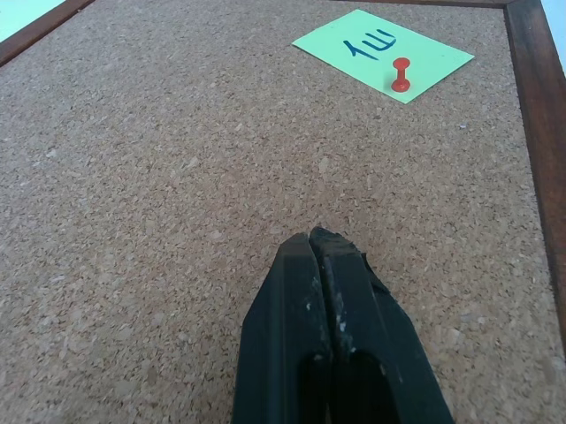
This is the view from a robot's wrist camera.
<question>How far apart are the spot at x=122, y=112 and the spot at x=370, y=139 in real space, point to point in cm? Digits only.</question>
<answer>11</answer>
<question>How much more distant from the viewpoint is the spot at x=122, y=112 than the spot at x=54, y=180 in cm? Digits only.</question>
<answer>2</answer>
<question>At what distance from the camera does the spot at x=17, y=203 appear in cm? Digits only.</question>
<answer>12</answer>
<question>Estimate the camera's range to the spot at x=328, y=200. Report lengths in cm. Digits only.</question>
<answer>11</answer>
